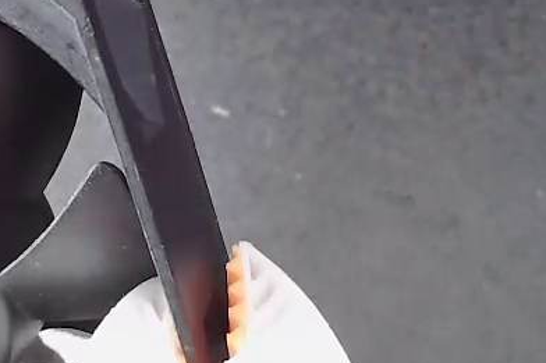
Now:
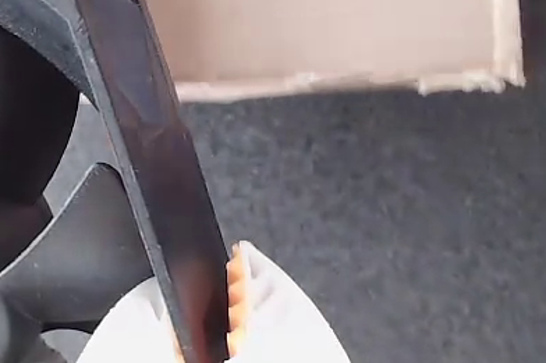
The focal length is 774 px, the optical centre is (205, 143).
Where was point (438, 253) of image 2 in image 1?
[367, 21]
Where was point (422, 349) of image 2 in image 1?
[356, 104]
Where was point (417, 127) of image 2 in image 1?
out of view
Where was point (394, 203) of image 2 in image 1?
out of view
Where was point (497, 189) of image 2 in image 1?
out of view
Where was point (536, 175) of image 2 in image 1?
out of view
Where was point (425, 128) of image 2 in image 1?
out of view
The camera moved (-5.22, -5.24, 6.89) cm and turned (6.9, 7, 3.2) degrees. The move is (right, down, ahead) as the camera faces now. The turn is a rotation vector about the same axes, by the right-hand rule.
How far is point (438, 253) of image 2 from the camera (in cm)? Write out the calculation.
Match in image 1: (367, 21)
Lens distortion: too large to triangulate
Estimated depth ~ 24.7 cm
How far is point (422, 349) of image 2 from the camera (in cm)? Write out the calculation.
Match in image 1: (356, 104)
Lens distortion: too large to triangulate
Estimated depth ~ 25.1 cm
